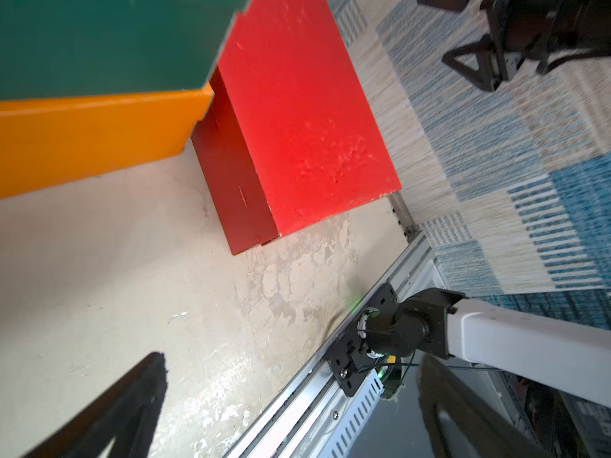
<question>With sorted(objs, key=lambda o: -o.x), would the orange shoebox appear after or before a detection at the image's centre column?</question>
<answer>after</answer>
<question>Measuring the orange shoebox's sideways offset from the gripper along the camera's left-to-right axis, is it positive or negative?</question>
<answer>negative</answer>
